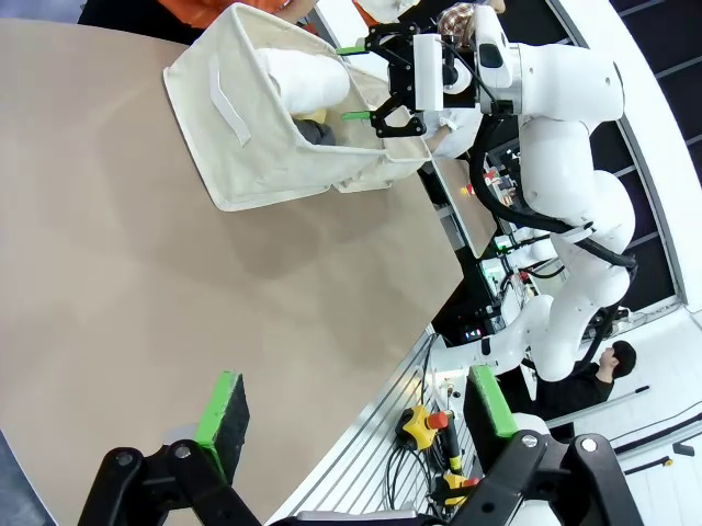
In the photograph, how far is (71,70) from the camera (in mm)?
314

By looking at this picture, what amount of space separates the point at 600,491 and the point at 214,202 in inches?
17.75

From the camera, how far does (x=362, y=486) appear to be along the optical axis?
2.206 ft

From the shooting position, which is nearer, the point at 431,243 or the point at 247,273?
the point at 247,273

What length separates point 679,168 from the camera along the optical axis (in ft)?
9.328

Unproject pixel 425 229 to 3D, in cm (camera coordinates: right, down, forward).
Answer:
(20.1, -10.7, 105.0)

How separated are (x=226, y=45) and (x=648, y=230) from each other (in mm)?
4352

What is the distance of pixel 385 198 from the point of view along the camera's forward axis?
2.956 feet

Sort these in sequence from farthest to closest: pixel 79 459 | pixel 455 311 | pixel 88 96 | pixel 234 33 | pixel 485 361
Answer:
pixel 455 311 > pixel 485 361 > pixel 234 33 > pixel 88 96 > pixel 79 459

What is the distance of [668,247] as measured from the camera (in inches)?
123.06

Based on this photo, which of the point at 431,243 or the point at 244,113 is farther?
the point at 431,243

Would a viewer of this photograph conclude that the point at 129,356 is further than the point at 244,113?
No

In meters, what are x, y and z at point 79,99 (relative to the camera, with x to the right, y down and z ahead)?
(-0.281, -0.177, 0.318)

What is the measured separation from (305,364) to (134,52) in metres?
0.456

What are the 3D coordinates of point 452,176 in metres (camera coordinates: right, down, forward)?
(0.588, -0.532, 2.198)

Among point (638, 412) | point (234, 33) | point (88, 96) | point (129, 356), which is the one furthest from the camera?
point (638, 412)

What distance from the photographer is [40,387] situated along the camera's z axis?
21.5 cm

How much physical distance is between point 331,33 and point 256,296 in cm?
110.6

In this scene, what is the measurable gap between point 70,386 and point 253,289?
0.240m

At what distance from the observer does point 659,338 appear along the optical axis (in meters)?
2.994

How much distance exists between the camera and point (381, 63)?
5.061 feet

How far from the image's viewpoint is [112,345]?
11.07 inches

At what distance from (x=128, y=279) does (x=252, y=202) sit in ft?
0.697
